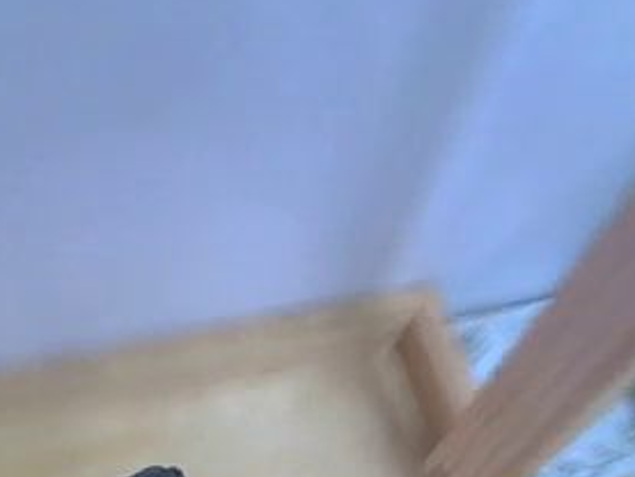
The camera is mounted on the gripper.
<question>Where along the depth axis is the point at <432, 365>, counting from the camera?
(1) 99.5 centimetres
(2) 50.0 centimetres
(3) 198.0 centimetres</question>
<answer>2</answer>
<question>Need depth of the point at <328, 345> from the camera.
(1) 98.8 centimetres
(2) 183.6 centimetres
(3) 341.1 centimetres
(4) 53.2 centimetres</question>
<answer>4</answer>
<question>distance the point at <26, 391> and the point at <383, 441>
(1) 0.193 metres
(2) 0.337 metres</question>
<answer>1</answer>
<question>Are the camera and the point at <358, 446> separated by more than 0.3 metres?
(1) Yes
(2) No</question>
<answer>1</answer>
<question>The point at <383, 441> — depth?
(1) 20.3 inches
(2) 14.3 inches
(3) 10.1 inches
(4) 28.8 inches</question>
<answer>1</answer>
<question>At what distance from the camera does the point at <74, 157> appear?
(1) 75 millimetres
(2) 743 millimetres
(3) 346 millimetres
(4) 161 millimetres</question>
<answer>3</answer>
